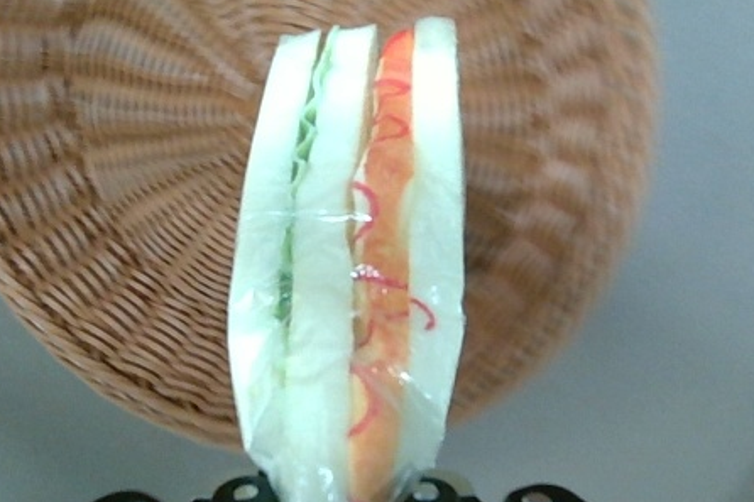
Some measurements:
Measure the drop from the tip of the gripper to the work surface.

The tips are 161 mm up.

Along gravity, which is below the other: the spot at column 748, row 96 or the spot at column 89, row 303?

The spot at column 748, row 96 is lower.

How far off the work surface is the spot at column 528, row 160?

Its height is 17 mm.

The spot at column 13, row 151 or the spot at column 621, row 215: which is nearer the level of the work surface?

It's the spot at column 13, row 151.

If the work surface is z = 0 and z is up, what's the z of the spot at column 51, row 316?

Its height is 52 mm.

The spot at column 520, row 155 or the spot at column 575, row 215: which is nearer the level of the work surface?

The spot at column 520, row 155 is lower.

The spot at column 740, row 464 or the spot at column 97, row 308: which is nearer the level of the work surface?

The spot at column 740, row 464 is lower.

